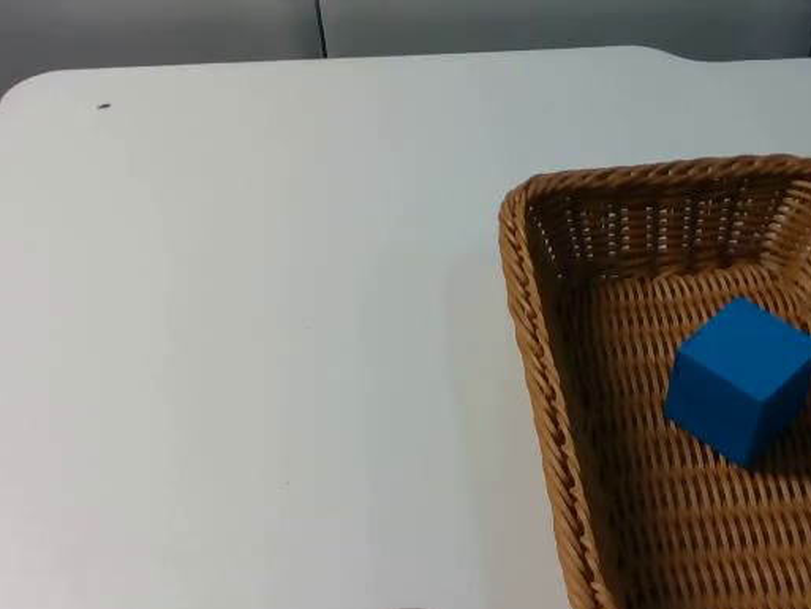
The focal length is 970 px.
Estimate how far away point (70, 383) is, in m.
0.535
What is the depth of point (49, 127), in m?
0.699
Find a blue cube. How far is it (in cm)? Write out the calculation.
Pixel: (740, 380)
Edges: (699, 439), (779, 319)
Span in pixels = sqrt((779 - 699)^2 + (439 - 319)^2) = 144 px
Physical span ≈ 6.9 cm
Depth = focal length * physical span / span in pixels = 970 * 6.9 / 144 = 46.5 cm
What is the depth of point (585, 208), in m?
0.546
